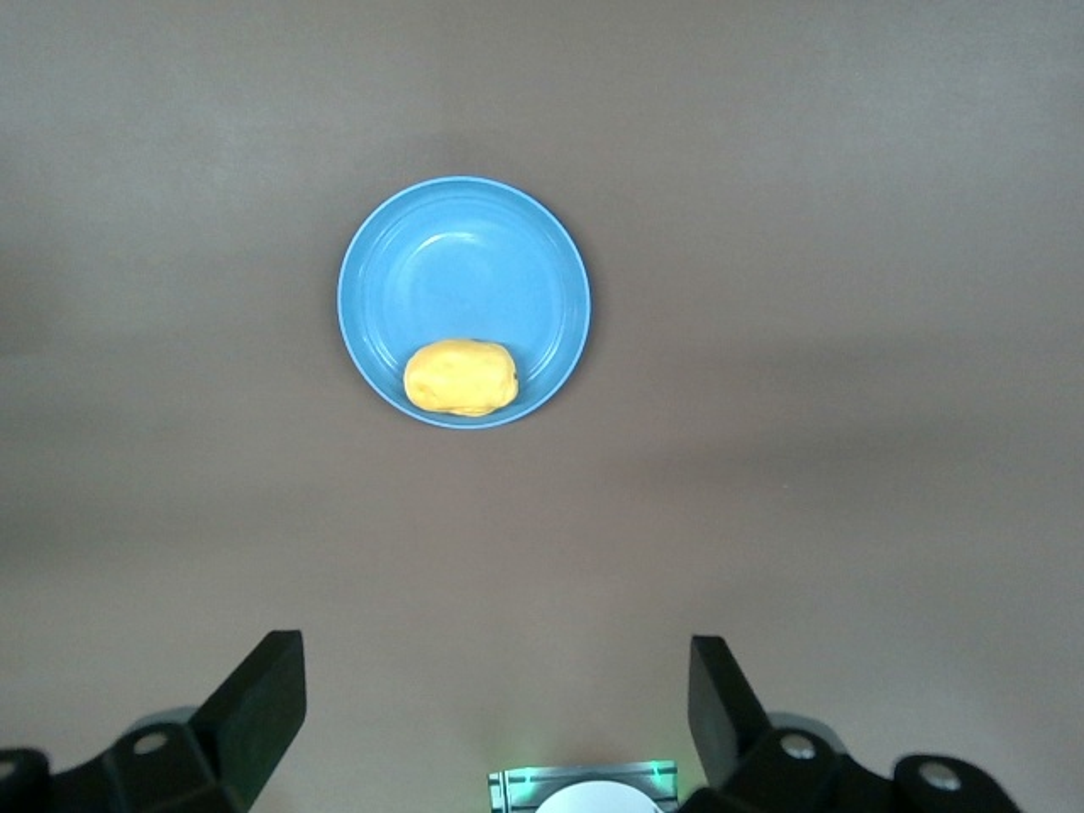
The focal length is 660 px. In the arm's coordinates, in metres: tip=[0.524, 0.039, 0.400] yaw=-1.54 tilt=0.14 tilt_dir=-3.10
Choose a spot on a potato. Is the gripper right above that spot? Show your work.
Potato: at (458, 376)
Spot straight below the gripper: (526, 360)
Error right in the picture ≈ -0.051 m
Error up in the picture ≈ -0.004 m
Picture right, in the arm's axes = (cos(yaw), sin(yaw)) = (cos(-1.54), sin(-1.54)) = (0.031, -1.000)
Picture up, in the arm's axes = (-sin(yaw), cos(yaw)) = (1.000, 0.031)
Move = error right · picture right + error up · picture up = -0.051 · (0.031, -1.000) + (-0.004) · (1.000, 0.031) = (-0.006, 0.051) m
New position = tip + move = (0.524, 0.039) + (-0.006, 0.051) = (0.518, 0.090) m
Distance to move = √((-0.006)² + 0.051²) = 0.051 m
Lined up (within 0.02 m)? 0.051 ≥ 0.02, so no
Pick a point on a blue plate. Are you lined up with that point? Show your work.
Blue plate: at (461, 258)
Spot straight below the gripper: (526, 360)
Error right in the picture ≈ -0.050 m
Error up in the picture ≈ 0.084 m
Picture right, in the arm's axes = (cos(yaw), sin(yaw)) = (cos(-1.54), sin(-1.54)) = (0.031, -1.000)
Picture up, in the arm's axes = (-sin(yaw), cos(yaw)) = (1.000, 0.031)
Move = error right · picture right + error up · picture up = -0.050 · (0.031, -1.000) + 0.084 · (1.000, 0.031) = (0.082, 0.053) m
New position = tip + move = (0.524, 0.039) + (0.082, 0.053) = (0.606, 0.092) m
Distance to move = √(0.082² + 0.053²) = 0.098 m
Lined up (within 0.02 m)? 0.098 ≥ 0.02, so no
